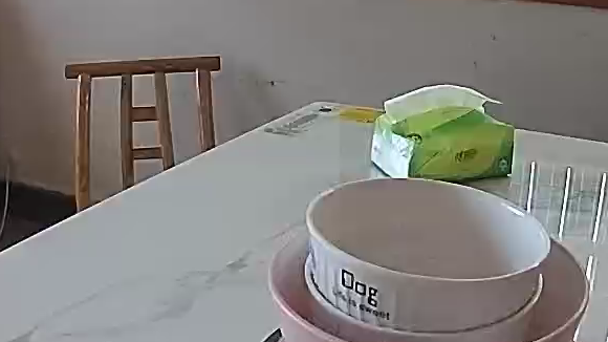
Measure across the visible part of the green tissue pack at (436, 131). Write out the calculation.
Physical size: about 15.5 cm
Edges: (373, 126), (514, 139)
Size in pixels = sqrt((514 - 373)^2 + (139 - 126)^2) = 142 px
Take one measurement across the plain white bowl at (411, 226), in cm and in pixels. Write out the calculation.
Physical size: about 10.9 cm
Edges: (309, 252), (545, 259)
Size in pixels = sqrt((545 - 309)^2 + (259 - 252)^2) = 236 px
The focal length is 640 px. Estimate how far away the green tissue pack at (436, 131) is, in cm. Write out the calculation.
Distance from the camera = focal length * physical size / size in pixels = 640 * 15.5 / 142 = 69.9 cm
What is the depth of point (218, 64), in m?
1.61
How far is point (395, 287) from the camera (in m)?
0.25
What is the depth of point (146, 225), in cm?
57.7
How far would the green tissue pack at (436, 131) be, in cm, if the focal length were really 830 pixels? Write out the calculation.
Distance from the camera = focal length * physical size / size in pixels = 830 * 15.5 / 142 = 90.6 cm
